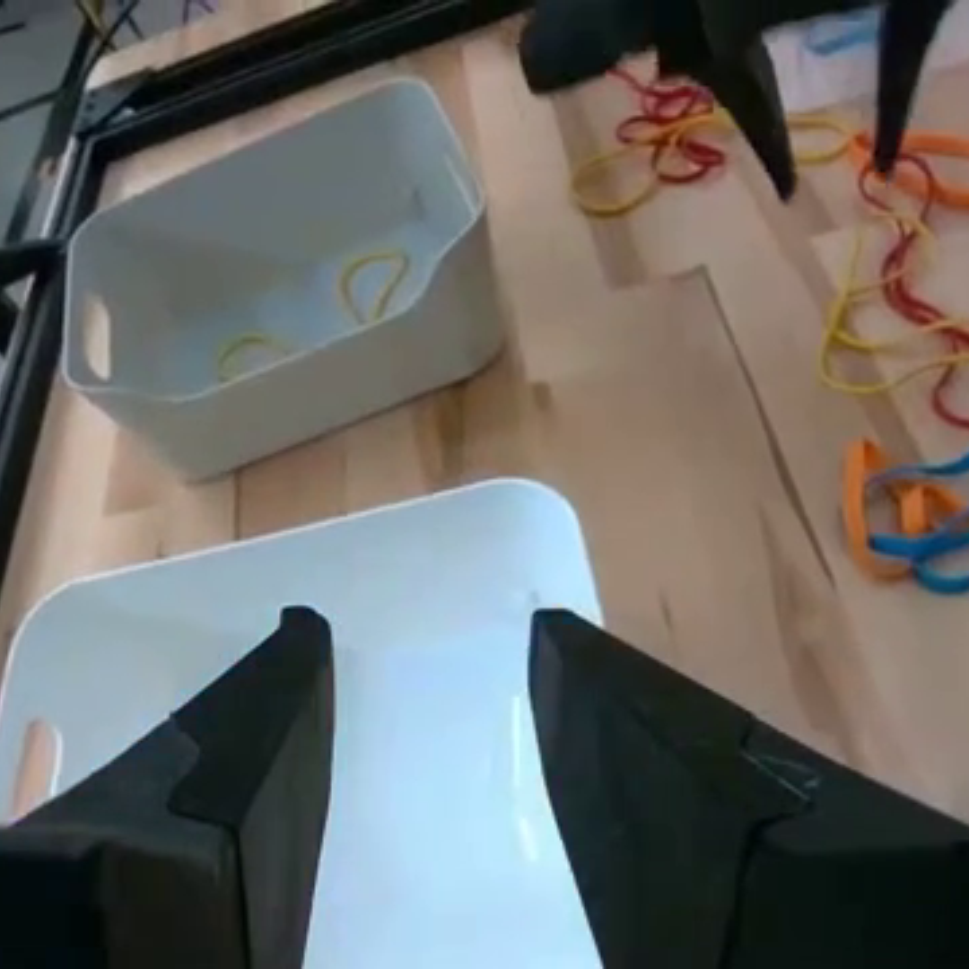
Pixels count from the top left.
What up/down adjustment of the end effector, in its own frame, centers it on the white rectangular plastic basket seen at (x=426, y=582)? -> 7.7 centimeters down
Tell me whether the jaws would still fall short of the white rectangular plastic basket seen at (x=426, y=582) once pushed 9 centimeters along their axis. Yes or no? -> yes
